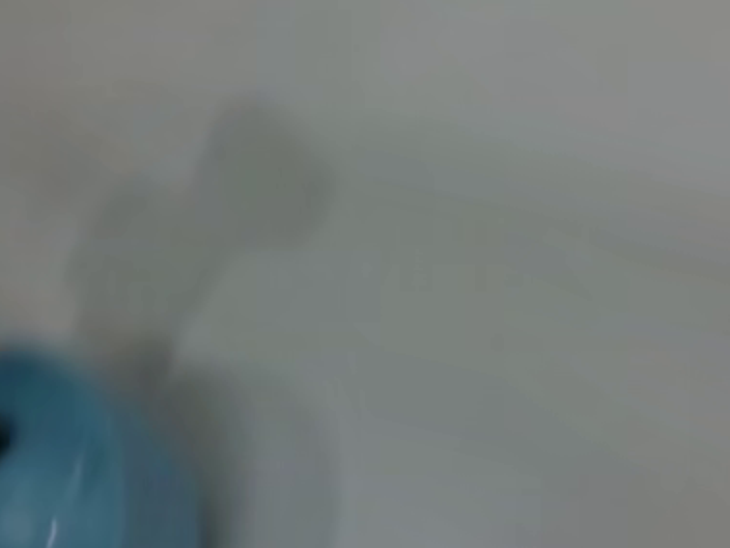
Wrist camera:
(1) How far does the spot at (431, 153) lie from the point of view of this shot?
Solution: Approx. 0.472 metres
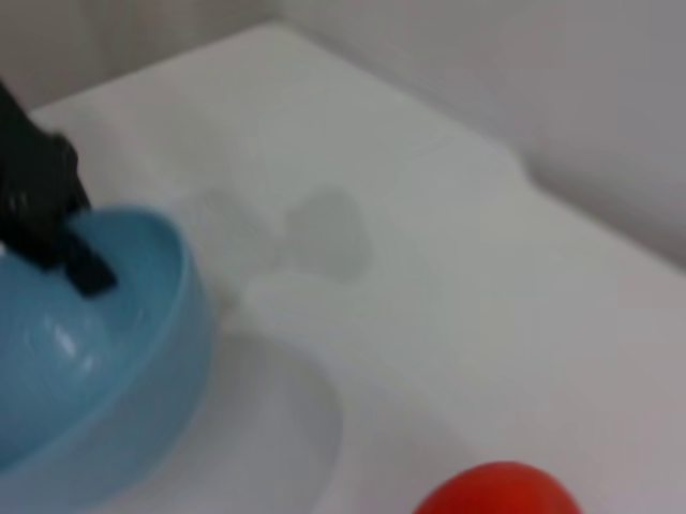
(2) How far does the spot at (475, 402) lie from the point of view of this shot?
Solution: Approx. 0.370 metres
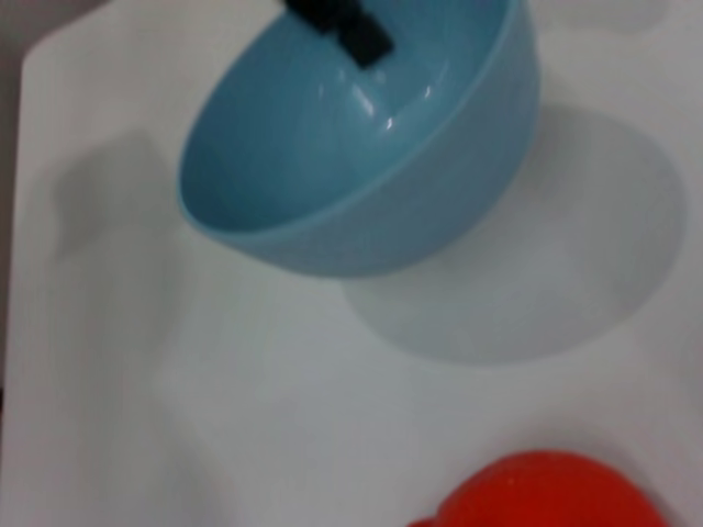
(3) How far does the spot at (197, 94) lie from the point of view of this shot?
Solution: Approx. 0.453 metres
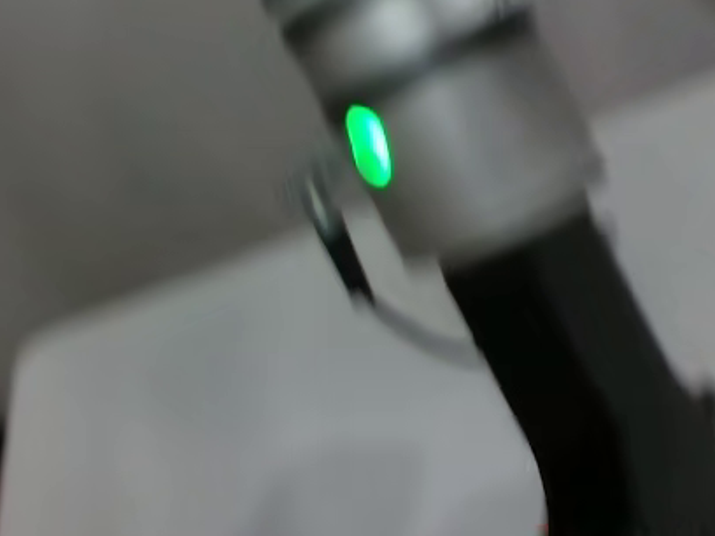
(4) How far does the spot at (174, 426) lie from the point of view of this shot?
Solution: Approx. 0.626 metres
